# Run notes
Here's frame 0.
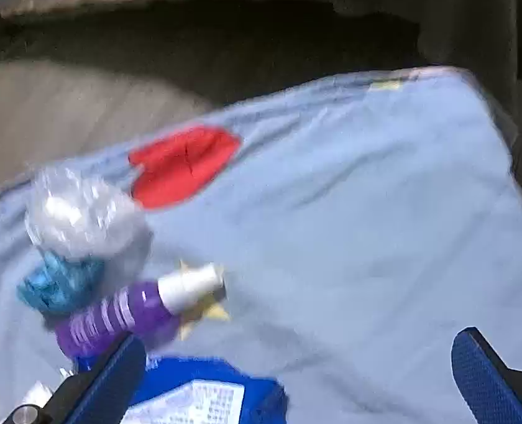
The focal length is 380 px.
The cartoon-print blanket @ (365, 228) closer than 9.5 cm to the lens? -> No
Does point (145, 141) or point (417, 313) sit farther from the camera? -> Between point (145, 141) and point (417, 313), the greater distance from the camera belongs to point (145, 141).
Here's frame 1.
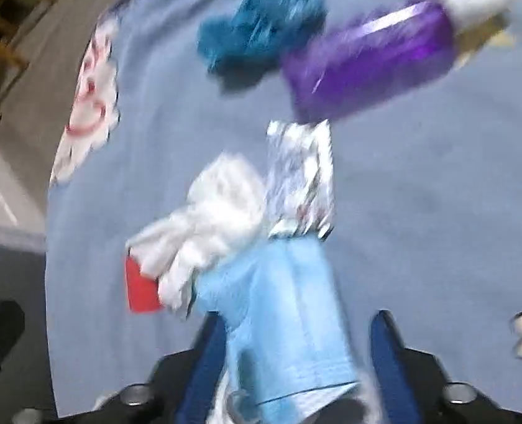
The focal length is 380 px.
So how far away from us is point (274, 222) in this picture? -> Seen from the camera, point (274, 222) lies at a depth of 17.7 cm.
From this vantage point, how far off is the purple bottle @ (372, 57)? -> Looking through the camera, the purple bottle @ (372, 57) is about 16.4 cm away.
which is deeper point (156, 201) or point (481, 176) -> Comparing point (481, 176) and point (156, 201), the more distant object is point (156, 201).
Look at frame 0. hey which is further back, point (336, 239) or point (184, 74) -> Between point (184, 74) and point (336, 239), the one that lies farther from the camera is point (184, 74).
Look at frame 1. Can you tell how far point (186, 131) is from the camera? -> The distance from the camera to point (186, 131) is 23.0 cm.
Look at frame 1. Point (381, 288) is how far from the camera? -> From the look of it, point (381, 288) is 15.9 cm from the camera.
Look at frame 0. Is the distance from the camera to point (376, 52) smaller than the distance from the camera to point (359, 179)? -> No
